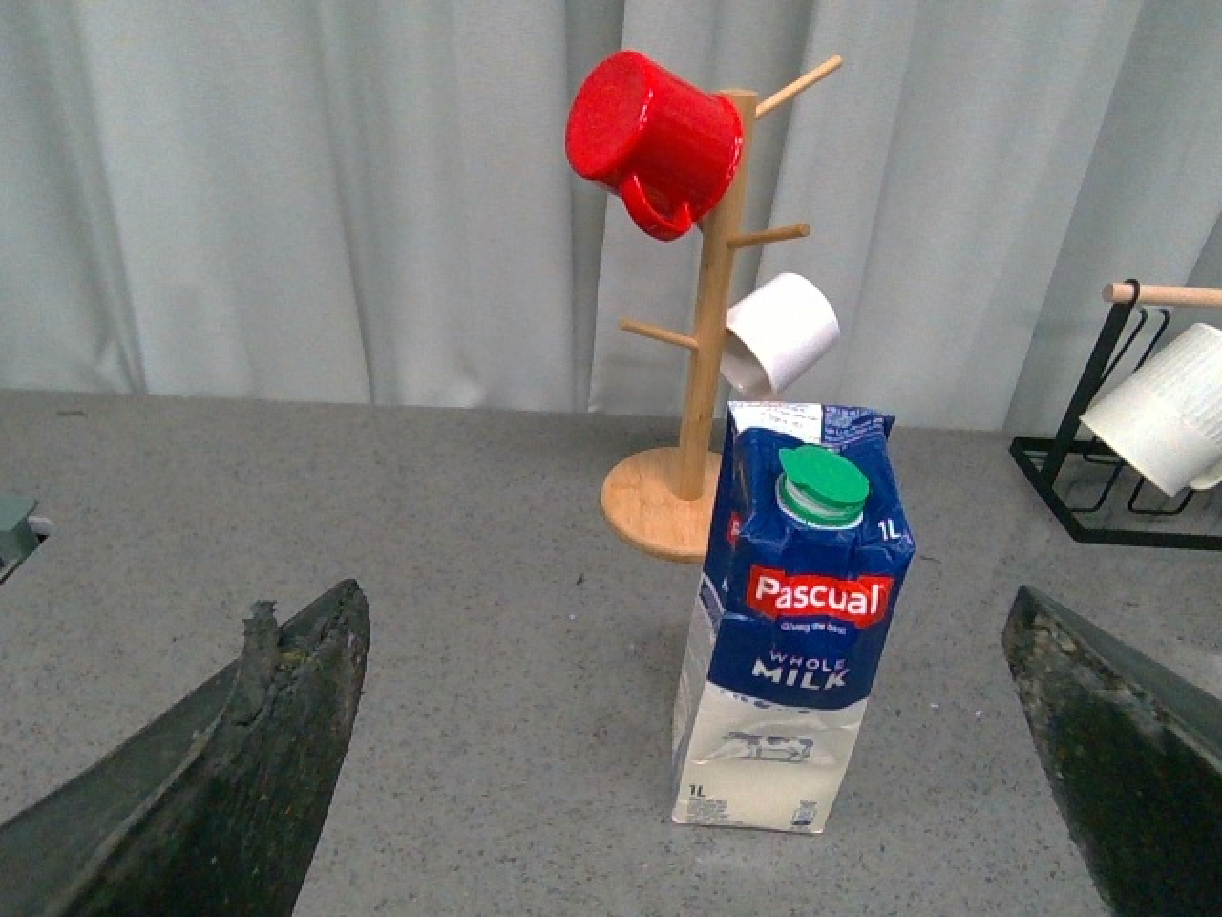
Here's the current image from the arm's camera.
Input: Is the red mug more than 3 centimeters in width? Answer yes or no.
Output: yes
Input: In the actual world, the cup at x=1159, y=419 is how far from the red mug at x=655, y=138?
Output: 40.0 centimeters
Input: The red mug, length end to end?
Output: 9.5 centimeters
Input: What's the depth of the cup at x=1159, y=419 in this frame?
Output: 51.6 centimeters
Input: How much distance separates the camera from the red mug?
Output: 37.9 centimeters
